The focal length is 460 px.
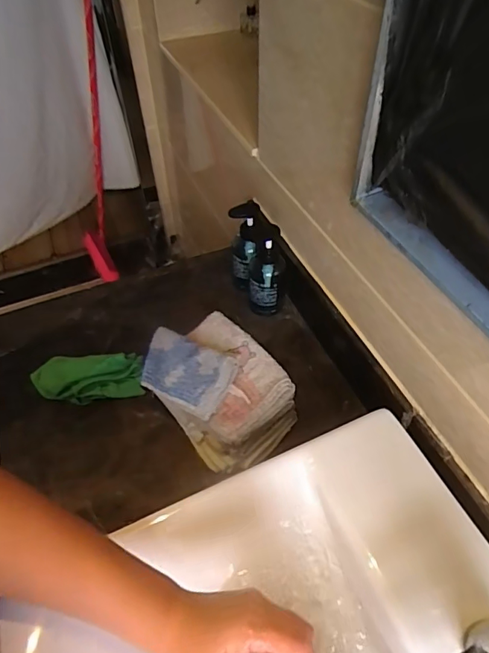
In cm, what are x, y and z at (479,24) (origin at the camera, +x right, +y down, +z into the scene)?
(15.7, -20.2, 28.6)

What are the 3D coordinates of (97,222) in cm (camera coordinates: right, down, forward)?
(-56.0, -39.8, 173.7)

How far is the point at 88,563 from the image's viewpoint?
375 mm

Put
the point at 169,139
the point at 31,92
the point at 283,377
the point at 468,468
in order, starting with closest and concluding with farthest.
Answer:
the point at 468,468, the point at 283,377, the point at 31,92, the point at 169,139

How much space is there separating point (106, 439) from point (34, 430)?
10.6cm

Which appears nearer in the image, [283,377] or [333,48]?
[333,48]

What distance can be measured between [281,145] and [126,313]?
0.393 metres

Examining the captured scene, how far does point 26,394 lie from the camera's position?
72.6cm

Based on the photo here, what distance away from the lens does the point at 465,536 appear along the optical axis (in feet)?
1.504

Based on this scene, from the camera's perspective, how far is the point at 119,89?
1481 millimetres

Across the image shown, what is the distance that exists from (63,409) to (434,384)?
0.523 m

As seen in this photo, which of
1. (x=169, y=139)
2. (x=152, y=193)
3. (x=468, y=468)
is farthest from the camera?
(x=152, y=193)

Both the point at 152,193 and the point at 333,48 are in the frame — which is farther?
the point at 152,193

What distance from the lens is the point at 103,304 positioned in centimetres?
83.6

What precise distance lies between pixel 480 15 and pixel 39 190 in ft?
4.396

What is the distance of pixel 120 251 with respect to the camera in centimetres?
180.7

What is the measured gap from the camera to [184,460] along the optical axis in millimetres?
650

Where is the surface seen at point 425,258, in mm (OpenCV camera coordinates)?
(171, -65, 424)

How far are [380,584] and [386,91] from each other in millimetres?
451

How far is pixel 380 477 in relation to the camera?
496 mm

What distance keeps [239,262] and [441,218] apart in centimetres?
42.9

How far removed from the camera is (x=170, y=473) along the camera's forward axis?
2.116ft

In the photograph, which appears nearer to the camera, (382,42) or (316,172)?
(382,42)
